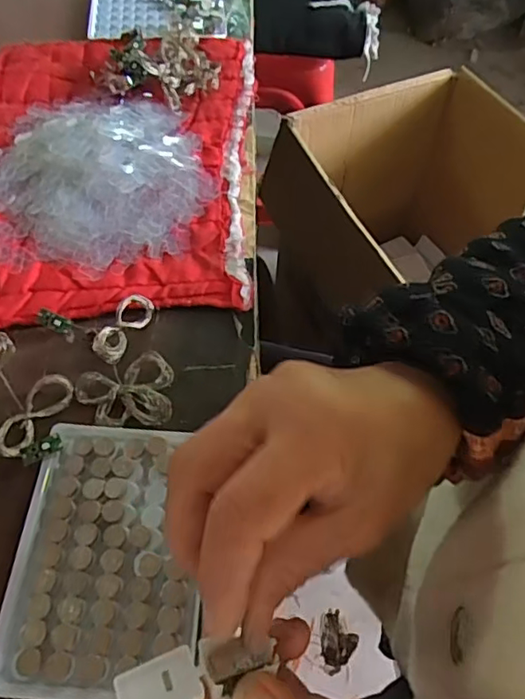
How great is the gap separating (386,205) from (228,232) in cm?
71.9

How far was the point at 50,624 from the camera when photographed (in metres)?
0.276

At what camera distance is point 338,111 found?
842 millimetres

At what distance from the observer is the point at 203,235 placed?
40.6cm

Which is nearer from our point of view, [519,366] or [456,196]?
[519,366]

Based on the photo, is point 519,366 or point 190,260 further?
point 190,260

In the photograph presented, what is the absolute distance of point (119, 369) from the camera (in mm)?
353

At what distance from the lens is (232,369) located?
14.07 inches

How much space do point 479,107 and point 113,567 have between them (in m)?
0.931

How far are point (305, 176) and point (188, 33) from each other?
28.0 cm

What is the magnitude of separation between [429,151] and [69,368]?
836 mm

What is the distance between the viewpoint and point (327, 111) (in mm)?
836

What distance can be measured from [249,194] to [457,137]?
2.290ft

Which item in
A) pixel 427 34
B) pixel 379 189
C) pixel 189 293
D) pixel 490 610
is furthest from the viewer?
pixel 427 34

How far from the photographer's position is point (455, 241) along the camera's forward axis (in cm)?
114.7

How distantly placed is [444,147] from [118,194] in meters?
0.762

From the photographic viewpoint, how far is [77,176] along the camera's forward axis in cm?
40.7

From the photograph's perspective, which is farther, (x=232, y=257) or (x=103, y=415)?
(x=232, y=257)

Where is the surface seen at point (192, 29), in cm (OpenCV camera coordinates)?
(-6.7, -30.6, 53.2)

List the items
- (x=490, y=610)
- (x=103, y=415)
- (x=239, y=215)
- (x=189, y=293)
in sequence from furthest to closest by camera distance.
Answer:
(x=239, y=215), (x=189, y=293), (x=103, y=415), (x=490, y=610)

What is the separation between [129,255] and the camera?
15.47 inches

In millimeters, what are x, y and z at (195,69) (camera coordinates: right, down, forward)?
(-58, -243, 484)

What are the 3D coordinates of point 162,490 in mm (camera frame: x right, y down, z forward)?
(-55, 76, 316)
